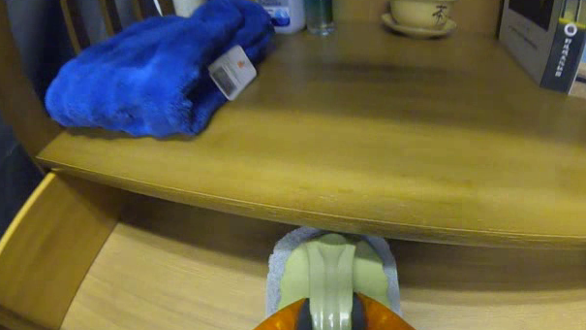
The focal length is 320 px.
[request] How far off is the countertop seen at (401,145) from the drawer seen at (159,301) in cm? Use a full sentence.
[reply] The 3D distance between the drawer seen at (159,301) and the countertop seen at (401,145) comes to 24.8 cm.
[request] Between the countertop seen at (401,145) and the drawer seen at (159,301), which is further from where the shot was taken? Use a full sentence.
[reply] In this photo, of the drawer seen at (159,301) and the countertop seen at (401,145), the more distant one is the drawer.
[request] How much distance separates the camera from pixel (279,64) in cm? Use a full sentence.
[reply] From where the picture was taken, pixel (279,64) is about 29.9 cm away.
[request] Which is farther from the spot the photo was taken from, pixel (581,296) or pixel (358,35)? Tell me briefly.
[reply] For pixel (581,296) versus pixel (358,35), the deeper object is pixel (358,35).
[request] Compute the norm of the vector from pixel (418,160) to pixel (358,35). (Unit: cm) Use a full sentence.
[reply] In the real scene, pixel (418,160) and pixel (358,35) are separated by 26.3 cm, point to point.
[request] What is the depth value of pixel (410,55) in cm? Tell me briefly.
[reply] The camera sees pixel (410,55) at a depth of 29.0 cm.
